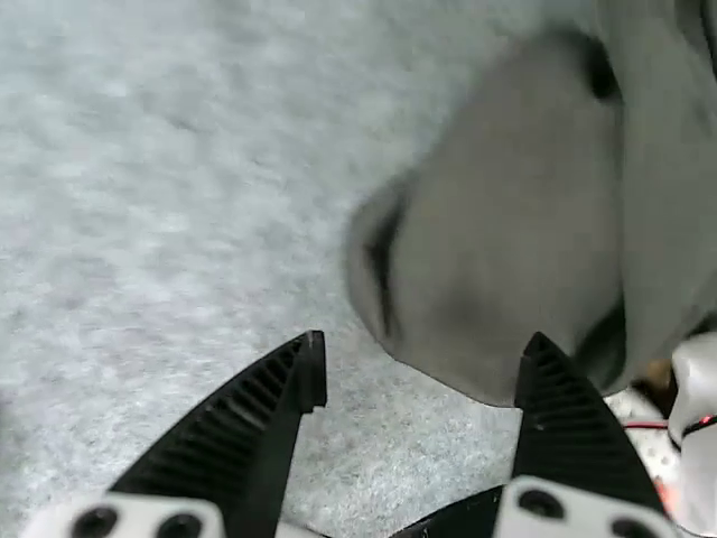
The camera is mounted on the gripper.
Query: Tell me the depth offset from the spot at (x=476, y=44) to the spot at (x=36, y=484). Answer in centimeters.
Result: 7.0 cm
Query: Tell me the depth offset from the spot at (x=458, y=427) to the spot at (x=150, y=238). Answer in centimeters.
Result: -3.2 cm
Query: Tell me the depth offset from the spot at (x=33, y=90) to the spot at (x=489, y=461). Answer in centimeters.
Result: 5.7 cm
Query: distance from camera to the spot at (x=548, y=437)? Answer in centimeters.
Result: 9.0 cm
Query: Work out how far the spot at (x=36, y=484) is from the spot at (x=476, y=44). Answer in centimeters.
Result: 28.4 cm
